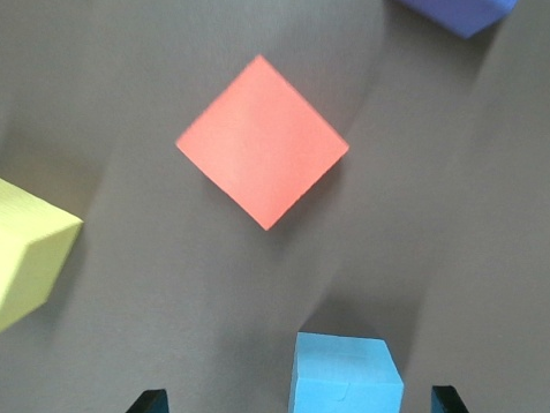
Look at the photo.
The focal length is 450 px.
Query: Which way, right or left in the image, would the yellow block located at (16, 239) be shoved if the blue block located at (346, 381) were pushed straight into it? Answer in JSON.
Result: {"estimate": "left"}
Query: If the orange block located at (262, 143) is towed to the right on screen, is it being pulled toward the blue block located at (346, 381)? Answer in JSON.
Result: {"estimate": "yes"}
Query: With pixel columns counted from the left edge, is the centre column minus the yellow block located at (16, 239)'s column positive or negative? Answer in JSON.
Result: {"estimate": "positive"}
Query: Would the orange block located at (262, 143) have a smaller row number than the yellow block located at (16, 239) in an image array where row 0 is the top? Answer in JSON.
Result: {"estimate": "yes"}
